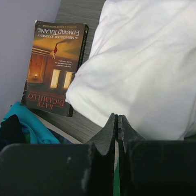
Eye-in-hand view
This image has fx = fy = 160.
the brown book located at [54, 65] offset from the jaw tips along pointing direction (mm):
199
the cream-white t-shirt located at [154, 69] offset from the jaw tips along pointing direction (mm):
115
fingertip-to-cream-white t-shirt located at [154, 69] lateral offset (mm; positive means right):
+55
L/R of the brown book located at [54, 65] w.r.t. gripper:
left
